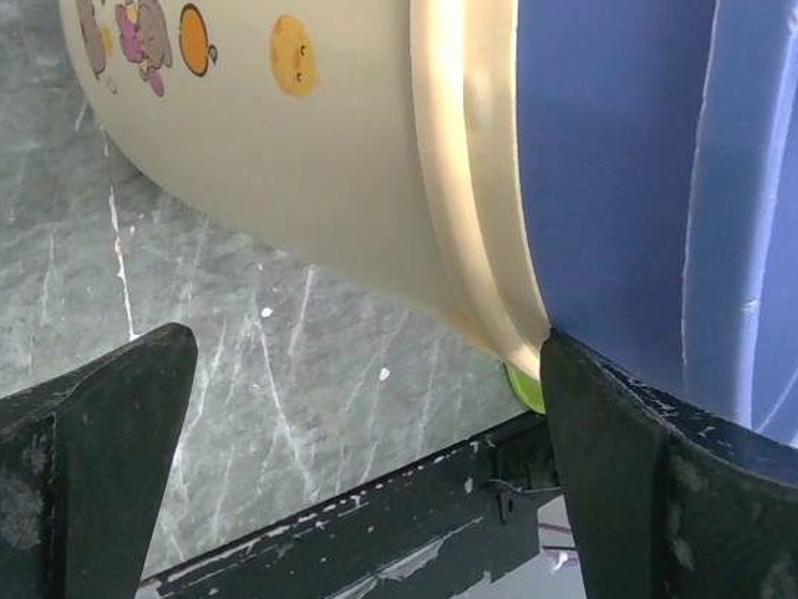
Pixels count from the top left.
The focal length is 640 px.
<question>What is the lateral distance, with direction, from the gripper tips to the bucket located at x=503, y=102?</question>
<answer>Right by 2.5cm</answer>
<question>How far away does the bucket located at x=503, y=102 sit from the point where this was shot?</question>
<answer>10.5cm</answer>
